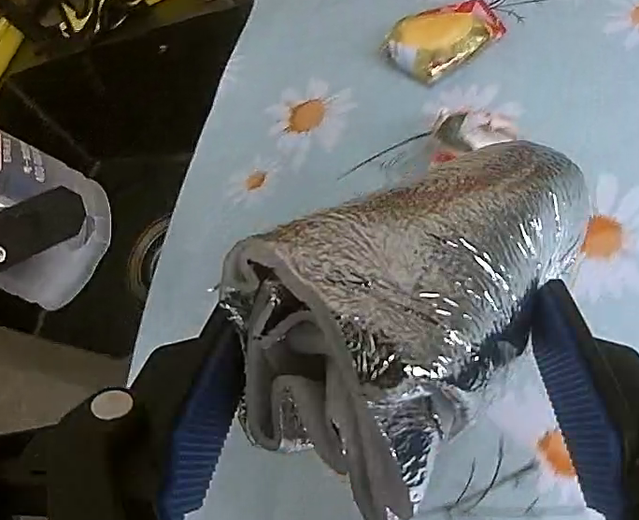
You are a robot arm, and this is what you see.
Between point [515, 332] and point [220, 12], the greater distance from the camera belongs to point [220, 12].
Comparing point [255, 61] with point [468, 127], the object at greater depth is point [255, 61].
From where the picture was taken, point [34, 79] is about 62 cm away.
